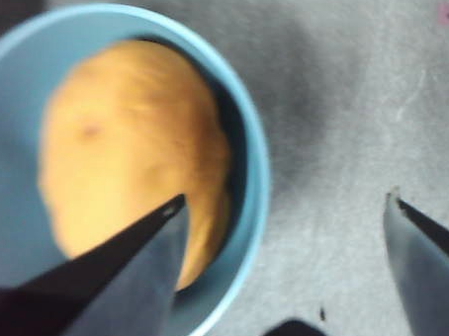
**relative position of the blue bowl @ (9, 247) wrt fingertips in gripper coords
Reply in plain English.**
To touch the blue bowl @ (9, 247), the robot must shift its gripper 10.7 centimeters to the left, 3.6 centimeters down and 2.8 centimeters forward.

